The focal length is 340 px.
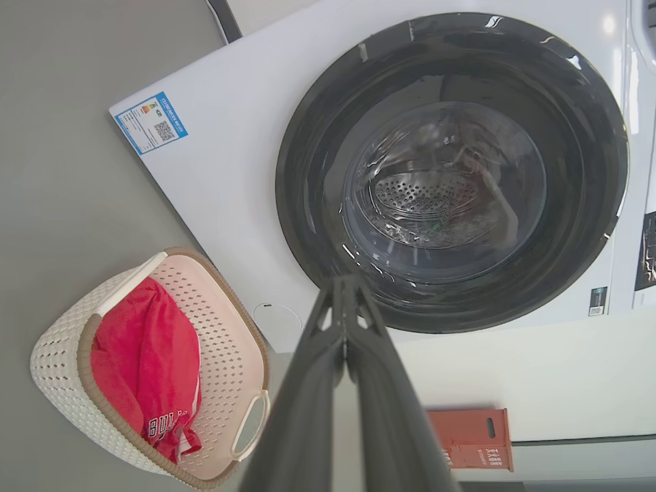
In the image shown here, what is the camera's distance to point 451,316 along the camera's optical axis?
564 millimetres

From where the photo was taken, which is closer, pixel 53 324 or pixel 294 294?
pixel 53 324

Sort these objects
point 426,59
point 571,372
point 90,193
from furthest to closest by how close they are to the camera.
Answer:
point 571,372
point 90,193
point 426,59

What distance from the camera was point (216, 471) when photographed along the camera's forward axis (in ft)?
1.469

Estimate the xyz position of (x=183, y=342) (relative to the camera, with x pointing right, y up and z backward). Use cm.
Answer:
(-21.2, -14.1, -50.0)

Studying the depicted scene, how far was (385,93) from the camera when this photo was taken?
39.7 cm

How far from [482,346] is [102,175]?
126.9 cm

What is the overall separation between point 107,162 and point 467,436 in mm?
1552

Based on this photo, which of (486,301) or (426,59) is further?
(486,301)

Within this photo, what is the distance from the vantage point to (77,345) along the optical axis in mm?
328

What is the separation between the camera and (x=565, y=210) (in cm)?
44.1

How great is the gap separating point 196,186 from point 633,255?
2.319 feet

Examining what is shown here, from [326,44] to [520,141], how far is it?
27.9 cm

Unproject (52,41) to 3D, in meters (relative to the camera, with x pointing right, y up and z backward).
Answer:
(-0.398, 0.295, -0.469)

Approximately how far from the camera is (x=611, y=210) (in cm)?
41.1

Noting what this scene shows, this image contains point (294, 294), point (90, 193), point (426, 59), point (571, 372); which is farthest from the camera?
point (571, 372)

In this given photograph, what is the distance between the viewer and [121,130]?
0.548 meters

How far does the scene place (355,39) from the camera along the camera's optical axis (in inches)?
15.04

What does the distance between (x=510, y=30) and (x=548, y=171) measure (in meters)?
0.195

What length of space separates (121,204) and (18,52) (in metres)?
0.233

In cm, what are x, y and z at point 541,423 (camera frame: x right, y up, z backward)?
(93.4, -78.1, -139.9)

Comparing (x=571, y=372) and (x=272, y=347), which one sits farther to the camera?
(x=571, y=372)

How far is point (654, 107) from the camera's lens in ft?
1.187
